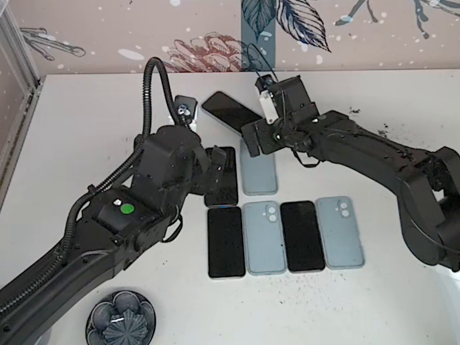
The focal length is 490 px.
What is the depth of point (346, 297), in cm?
88.7
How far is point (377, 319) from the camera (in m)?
0.852
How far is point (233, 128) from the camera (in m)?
1.131
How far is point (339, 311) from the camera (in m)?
0.864
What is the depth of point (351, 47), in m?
1.242
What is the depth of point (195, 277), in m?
0.906
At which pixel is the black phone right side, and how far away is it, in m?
(299, 224), 0.969 m
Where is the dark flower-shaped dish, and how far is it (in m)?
(120, 326), 0.837 m
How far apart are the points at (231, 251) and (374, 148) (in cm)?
38.7
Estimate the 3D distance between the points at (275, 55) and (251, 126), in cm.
35.3
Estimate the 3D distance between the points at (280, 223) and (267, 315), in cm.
17.7
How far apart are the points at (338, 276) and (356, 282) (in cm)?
3.5
